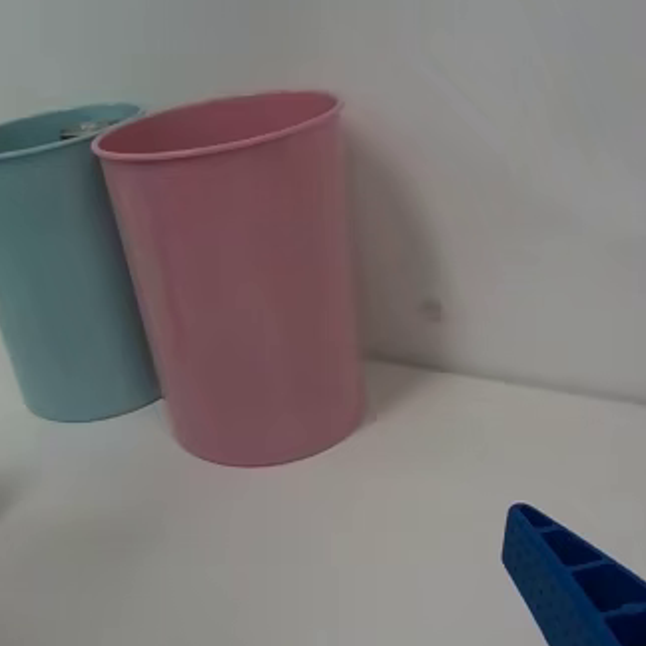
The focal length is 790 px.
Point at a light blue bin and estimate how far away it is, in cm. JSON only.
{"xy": [42, 232], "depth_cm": 56.0}
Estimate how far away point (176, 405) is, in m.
0.554
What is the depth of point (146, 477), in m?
0.549
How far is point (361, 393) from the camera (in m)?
0.564
